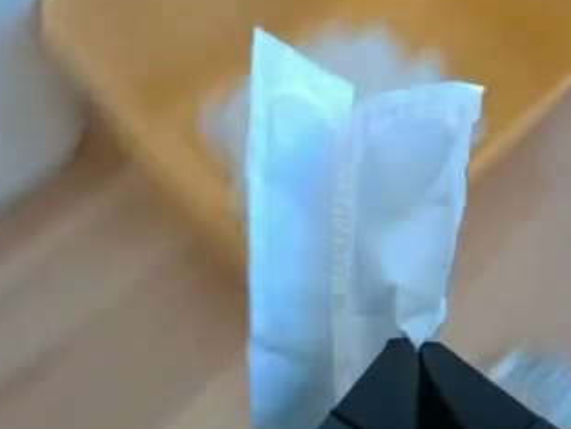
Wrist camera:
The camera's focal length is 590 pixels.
camera to the spot at pixel (x=28, y=366) distance pls

around 0.220 m

How far back from the lens is the flat white sachet at (x=352, y=185)?

around 0.110 m

Check whether the spot at pixel (x=431, y=190) lies at a greater depth than the spot at pixel (x=511, y=163). Answer yes or no.

no

What distance is there between the flat white sachet at (x=352, y=185) and the spot at pixel (x=2, y=342)?

around 0.171 m

How much farther from the camera is the spot at pixel (x=188, y=59) than the spot at pixel (x=194, y=338)?

around 0.035 m

How far does the spot at pixel (x=55, y=382) lie from the point of view of this shot?

around 0.217 m

Report the depth value at the spot at pixel (x=2, y=342).

around 0.225 m

